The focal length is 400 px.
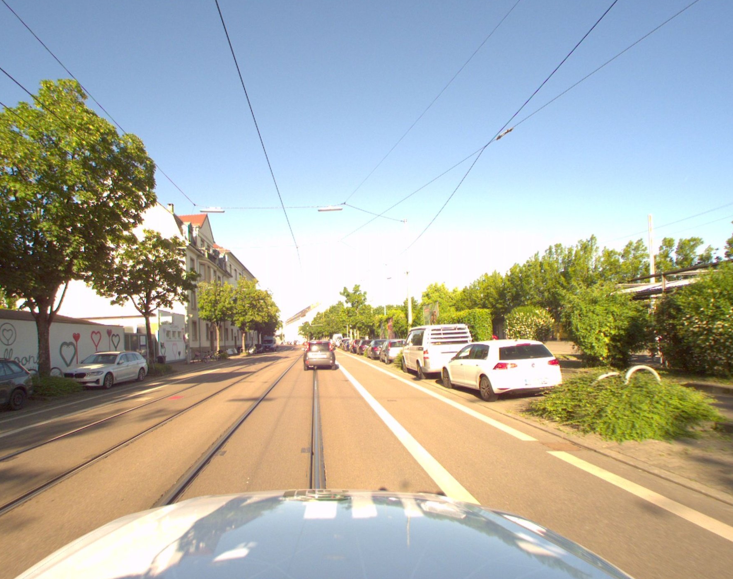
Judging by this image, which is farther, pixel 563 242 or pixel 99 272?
pixel 563 242

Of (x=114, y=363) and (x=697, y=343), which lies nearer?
(x=697, y=343)

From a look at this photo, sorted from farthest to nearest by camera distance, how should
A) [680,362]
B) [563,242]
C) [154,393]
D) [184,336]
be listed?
[563,242], [184,336], [154,393], [680,362]

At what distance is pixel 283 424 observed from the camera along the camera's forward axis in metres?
6.90

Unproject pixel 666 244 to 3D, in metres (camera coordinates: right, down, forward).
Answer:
(21.35, -2.94, 33.27)

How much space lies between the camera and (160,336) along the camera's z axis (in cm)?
2901

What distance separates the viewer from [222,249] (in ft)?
51.8

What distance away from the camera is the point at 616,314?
12.2 metres

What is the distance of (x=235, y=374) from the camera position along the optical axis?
61.7 ft

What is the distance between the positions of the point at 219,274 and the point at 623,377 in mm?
49135

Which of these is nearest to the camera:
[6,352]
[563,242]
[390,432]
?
[390,432]

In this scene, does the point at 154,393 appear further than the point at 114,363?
No

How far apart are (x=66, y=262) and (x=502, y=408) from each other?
1382 cm

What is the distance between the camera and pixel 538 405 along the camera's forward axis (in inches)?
311

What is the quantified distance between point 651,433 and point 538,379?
3.41 m

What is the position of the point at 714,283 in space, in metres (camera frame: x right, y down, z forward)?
(7.01, -0.03, 9.43)

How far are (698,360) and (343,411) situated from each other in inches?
332

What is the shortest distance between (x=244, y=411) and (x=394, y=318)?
3067cm

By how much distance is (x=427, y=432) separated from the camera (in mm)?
6649

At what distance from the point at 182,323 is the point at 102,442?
31.3 metres

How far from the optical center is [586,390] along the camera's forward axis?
24.3ft

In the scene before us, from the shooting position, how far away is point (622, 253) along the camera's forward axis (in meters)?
37.7

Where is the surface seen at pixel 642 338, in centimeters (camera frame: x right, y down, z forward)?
(721, 137, 1179)
